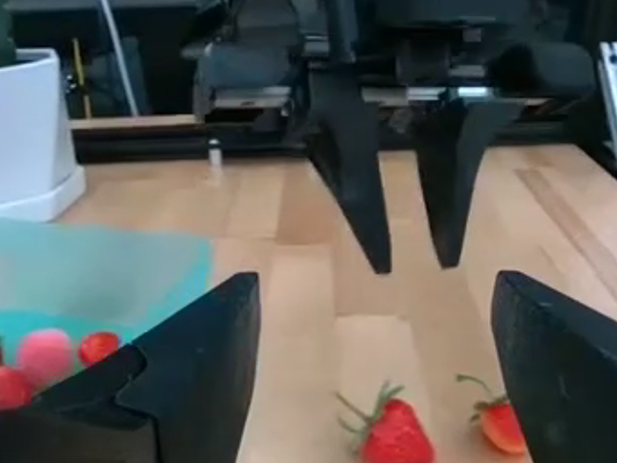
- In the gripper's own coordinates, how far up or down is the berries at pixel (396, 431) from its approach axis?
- It's 5.5 inches down.
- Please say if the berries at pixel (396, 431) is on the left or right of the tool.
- Hmm, right.
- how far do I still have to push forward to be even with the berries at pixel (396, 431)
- Looks like 4.9 inches.
